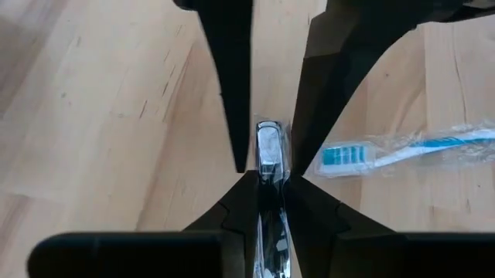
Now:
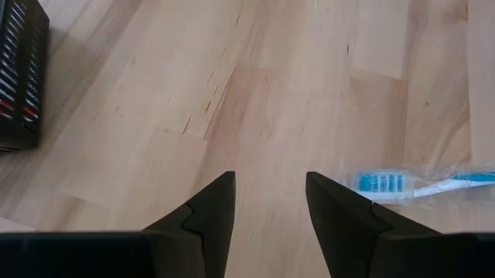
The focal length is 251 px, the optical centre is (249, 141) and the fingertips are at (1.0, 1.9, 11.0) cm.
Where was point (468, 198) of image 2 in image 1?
[424, 164]
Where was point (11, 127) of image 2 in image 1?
out of view
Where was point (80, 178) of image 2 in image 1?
[25, 174]
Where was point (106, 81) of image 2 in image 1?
[47, 65]
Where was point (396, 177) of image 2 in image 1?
[358, 149]
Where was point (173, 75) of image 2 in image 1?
[125, 55]
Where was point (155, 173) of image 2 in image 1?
[111, 161]
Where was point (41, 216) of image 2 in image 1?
out of view
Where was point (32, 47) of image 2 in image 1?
out of view
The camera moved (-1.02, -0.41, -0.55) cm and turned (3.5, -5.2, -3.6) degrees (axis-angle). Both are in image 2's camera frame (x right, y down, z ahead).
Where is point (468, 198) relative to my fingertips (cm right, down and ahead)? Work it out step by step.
Same point in image 1: (424, 164)
Lens distortion: small
Without the rotation = (424, 164) rotated by (-3.5, 5.2, 3.6) degrees = (460, 194)
Parallax in x = 460 - 468 = -8 px, too small to triangulate
Estimated depth ~ 16.7 cm
Right of the camera ~ 14.8 cm
Down from the camera ~ 3.9 cm
From the fingertips = (right, down, depth) - fingertips = (14.8, 3.9, 16.7) - (1.0, 1.9, 11.0) = (13.8, 2.0, 5.7) cm
Between the fingers? no
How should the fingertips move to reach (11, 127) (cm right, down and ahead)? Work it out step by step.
Same point in image 1: out of view, so can't triangulate
Estimated depth ~ 16.0 cm
Right of the camera = (x - centre x) * depth / focal length = (11 - 249) * 16.0 / 251 = -15.2 cm
Down from the camera = (y - centre y) * depth / focal length = (127 - 141) * 16.0 / 251 = -0.9 cm
From the fingertips = (right, down, depth) - fingertips = (-15.2, -0.9, 16.0) - (1.0, 1.9, 11.0) = (-16.2, -2.8, 5.0) cm
Between the fingers? no
